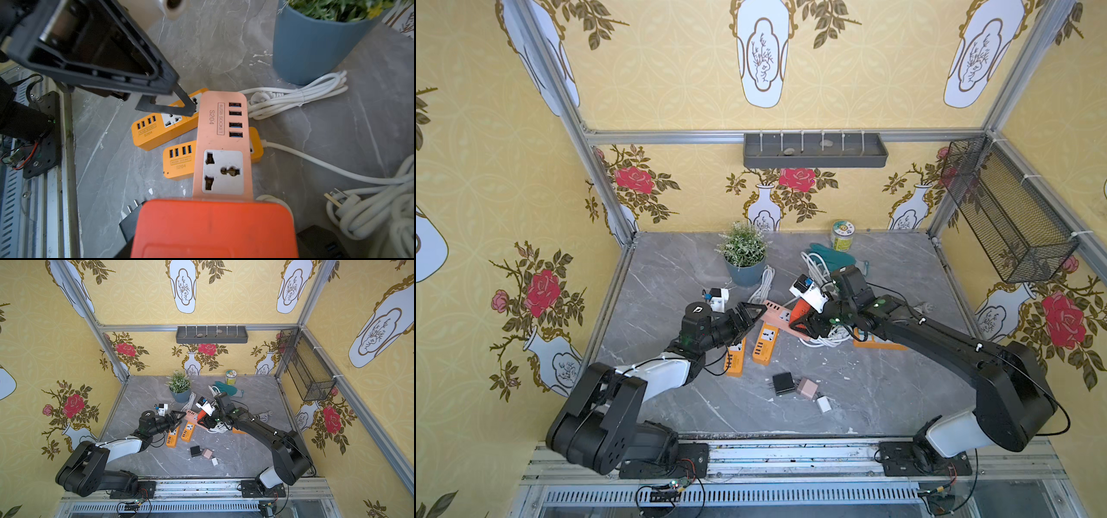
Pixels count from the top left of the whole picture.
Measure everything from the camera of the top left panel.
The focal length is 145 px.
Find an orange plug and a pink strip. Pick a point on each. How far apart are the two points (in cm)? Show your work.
Orange plug: pixel (182, 162), depth: about 22.8 cm
Pink strip: pixel (221, 134), depth: about 11.1 cm
Offset across the image: about 6.9 cm
Depth offset = 22.8 - 11.1 = 11.7 cm
Total distance = sqrt(offset across the image^2 + depth offset^2) = sqrt(6.9^2 + 11.7^2) = 13.6 cm
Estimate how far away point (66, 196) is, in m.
0.269
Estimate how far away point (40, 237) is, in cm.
24.6
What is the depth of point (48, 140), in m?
0.310
